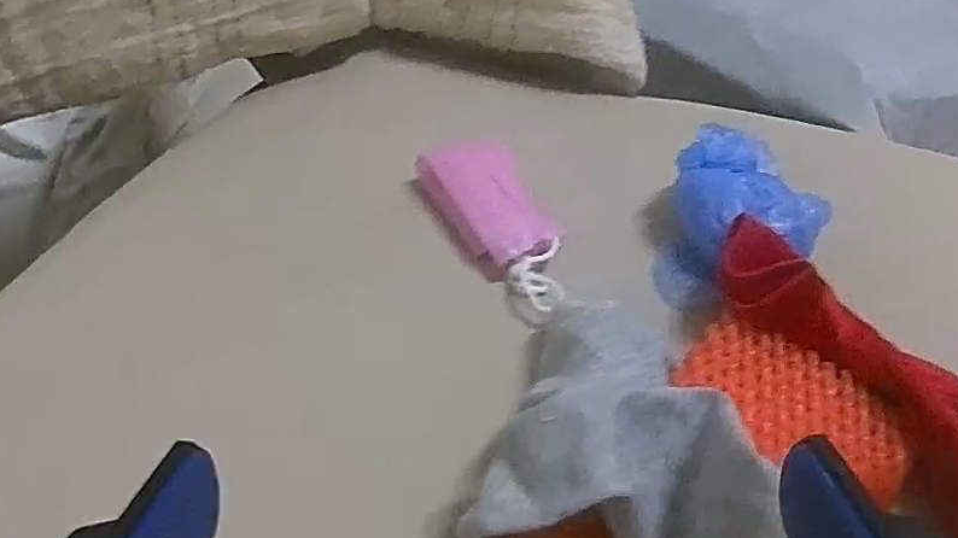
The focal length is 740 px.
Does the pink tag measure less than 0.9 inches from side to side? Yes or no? no
